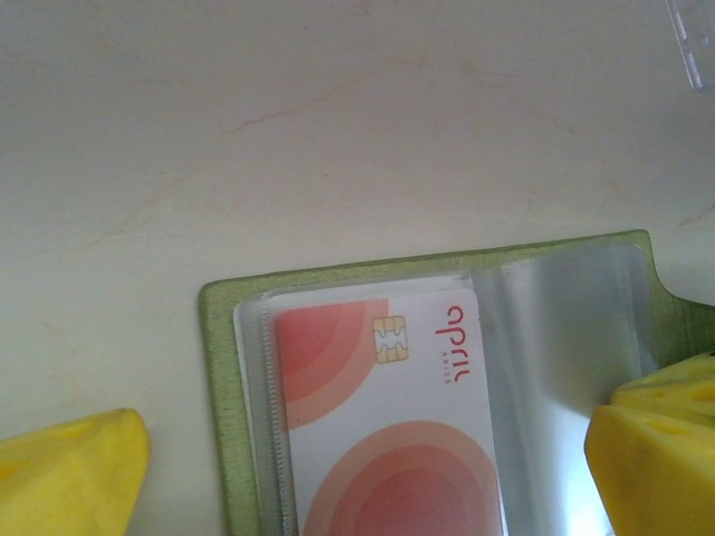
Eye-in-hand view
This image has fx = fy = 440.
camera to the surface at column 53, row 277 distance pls 9.7 cm.
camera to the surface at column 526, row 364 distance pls 13.4 cm.
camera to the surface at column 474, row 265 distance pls 13.4 cm.
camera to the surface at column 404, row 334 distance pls 11.6 cm.
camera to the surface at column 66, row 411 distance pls 9.6 cm.
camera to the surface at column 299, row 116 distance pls 12.0 cm.
